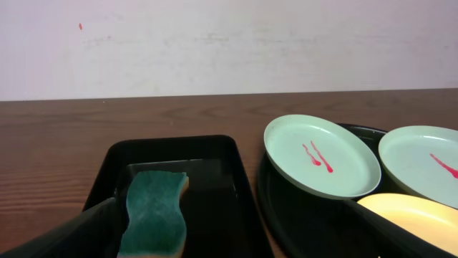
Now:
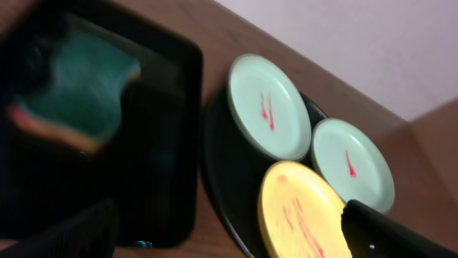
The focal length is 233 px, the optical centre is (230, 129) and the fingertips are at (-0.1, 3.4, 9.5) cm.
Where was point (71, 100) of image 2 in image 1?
[145, 229]
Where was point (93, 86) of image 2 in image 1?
[157, 209]
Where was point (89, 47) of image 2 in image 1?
[145, 181]
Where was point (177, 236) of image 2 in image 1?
out of view
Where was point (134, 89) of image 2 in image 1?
[188, 197]
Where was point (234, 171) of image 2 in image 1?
[314, 232]
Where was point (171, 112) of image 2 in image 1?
[228, 201]
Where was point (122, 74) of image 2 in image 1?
[177, 189]
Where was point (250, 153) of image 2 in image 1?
[321, 205]
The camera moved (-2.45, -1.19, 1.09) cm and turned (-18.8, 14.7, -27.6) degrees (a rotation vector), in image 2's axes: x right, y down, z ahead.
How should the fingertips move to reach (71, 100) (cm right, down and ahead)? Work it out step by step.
Same point in image 1: (145, 229)
Lens distortion: small
With the camera's turn undone = (145, 229) rotated by (18.8, -14.7, 27.6) degrees = (54, 89)
Parallax in x = 54 − 71 = -17 px
Pixels from centre = 54 − 230 = -176 px
Depth = (focal length × move right − pixels from centre × move ahead) ÷ parallax = (233 × (-2.45) − (-176) × 1.09) ÷ (-17) = (-570.85 − (-191.84)) ÷ (-17) = -379.01 ÷ (-17) = 22.3 cm
Right of the camera ≈ -15.4 cm
Down from the camera ≈ -2.8 cm
From the fingertips = (right, down, depth) − fingertips = (-15.4, -2.8, 22.3) − (-0.1, 3.4, 9.5) = (-15.3, -6.2, 12.8) cm
Between the fingers? no
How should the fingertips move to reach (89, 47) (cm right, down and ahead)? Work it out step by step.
Same point in image 1: (145, 181)
Lens distortion: small, but there's too little parallax to triangulate reliably
Depth by eye ≈ 26.7 cm
Right of the camera ≈ -16.4 cm
Down from the camera ≈ -9.5 cm
From the fingertips = (right, down, depth) − fingertips = (-16.4, -9.5, 26.7) − (-0.1, 3.4, 9.5) = (-16.3, -12.9, 17.2) cm
Between the fingers? no
